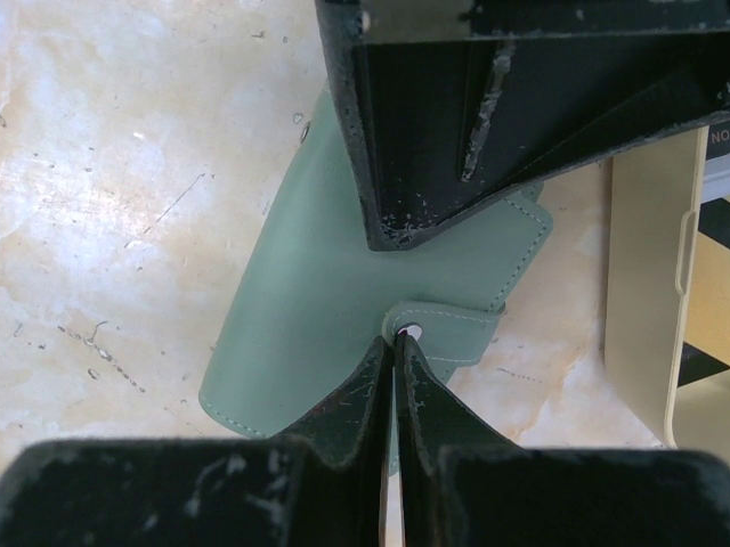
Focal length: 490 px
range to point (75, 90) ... 0.132 meters
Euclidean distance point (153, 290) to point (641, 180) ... 0.149 meters
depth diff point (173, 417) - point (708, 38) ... 0.103 meters
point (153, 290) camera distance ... 0.154 meters
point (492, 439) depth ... 0.075 meters
